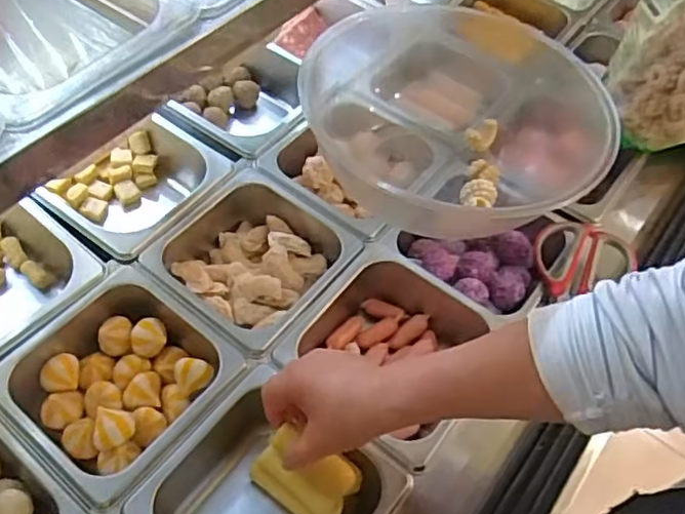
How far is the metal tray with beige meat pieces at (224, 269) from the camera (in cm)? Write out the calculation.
Opposite edges: (317, 212), (209, 322)
Physical span ≈ 15.7 cm
Span in the image = sqrt((317 - 209)^2 + (322 - 212)^2) = 154 px
Focal length ≈ 650 px
Distance from the camera = focal length * physical span / span in the image = 650 * 15.7 / 154 = 66.3 cm
